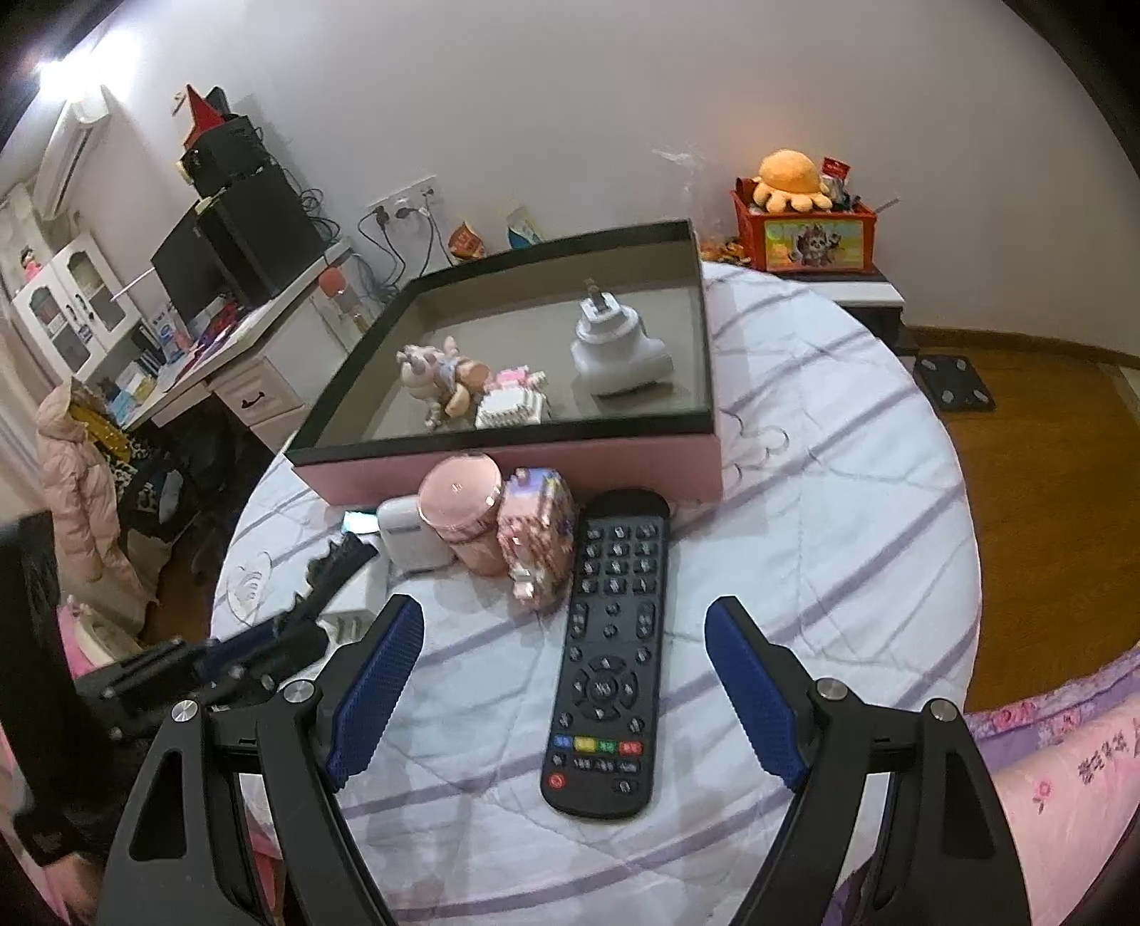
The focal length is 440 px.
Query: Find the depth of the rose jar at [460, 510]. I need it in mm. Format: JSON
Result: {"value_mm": 199}
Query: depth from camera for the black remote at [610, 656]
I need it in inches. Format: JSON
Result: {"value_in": 6.7}
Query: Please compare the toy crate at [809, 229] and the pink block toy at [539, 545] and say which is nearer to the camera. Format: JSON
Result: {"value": "pink block toy"}
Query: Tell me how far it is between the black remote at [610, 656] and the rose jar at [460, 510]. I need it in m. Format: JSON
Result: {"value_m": 0.093}
